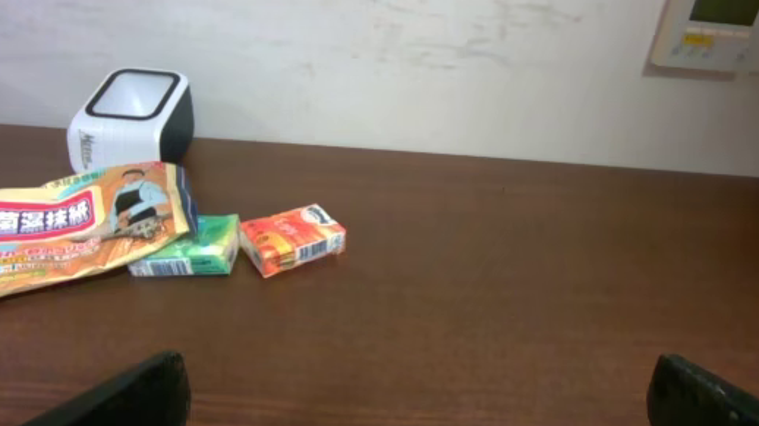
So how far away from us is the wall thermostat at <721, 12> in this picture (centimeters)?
About 58.7 centimeters.
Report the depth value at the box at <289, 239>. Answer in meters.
0.386 meters.
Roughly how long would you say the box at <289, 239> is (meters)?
0.077 meters.
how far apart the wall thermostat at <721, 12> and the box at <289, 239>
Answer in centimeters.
58.8 centimeters or so.
